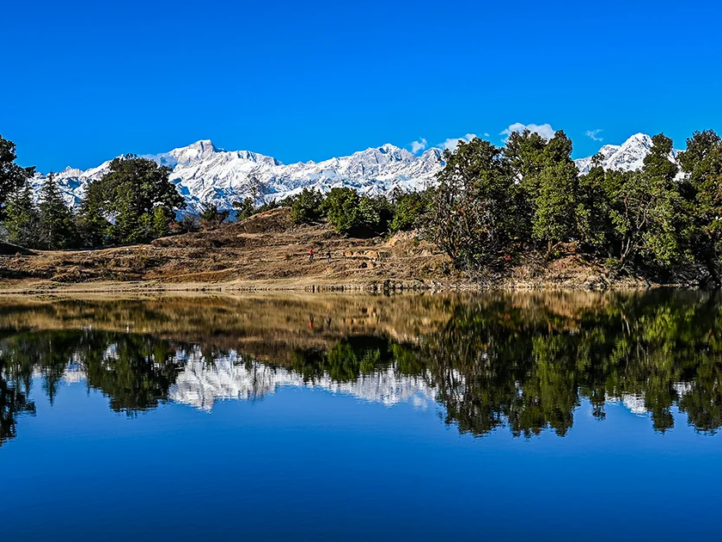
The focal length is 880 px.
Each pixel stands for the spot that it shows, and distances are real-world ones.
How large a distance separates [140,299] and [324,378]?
164ft

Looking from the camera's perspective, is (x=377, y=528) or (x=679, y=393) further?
(x=679, y=393)

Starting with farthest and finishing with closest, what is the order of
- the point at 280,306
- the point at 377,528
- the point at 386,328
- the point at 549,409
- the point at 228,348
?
the point at 280,306, the point at 386,328, the point at 228,348, the point at 549,409, the point at 377,528

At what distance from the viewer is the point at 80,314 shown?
5995 cm

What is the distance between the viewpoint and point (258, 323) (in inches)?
1982

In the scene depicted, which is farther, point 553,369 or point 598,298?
point 598,298

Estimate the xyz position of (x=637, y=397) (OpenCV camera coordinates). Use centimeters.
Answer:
(775, 358, 2396)

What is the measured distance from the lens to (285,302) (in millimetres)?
69752

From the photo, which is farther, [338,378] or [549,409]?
[338,378]

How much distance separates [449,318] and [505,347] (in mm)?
15834

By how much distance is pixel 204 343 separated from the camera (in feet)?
133

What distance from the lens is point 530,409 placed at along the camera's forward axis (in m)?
22.7

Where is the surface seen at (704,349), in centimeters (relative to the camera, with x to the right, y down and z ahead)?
(1368, 316, 3374)

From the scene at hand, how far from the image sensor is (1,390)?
28912mm

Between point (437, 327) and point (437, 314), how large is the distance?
29.5 ft

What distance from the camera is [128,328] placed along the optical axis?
4887 cm

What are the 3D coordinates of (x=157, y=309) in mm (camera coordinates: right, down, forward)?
(-14190, 2705, 64218)

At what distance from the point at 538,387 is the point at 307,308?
124 ft

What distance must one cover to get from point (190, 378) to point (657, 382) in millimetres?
15309

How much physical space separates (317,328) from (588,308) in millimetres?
20530

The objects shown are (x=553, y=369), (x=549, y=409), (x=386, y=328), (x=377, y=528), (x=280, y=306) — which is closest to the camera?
(x=377, y=528)

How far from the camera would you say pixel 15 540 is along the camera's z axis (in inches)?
565

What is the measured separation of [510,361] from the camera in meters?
31.7
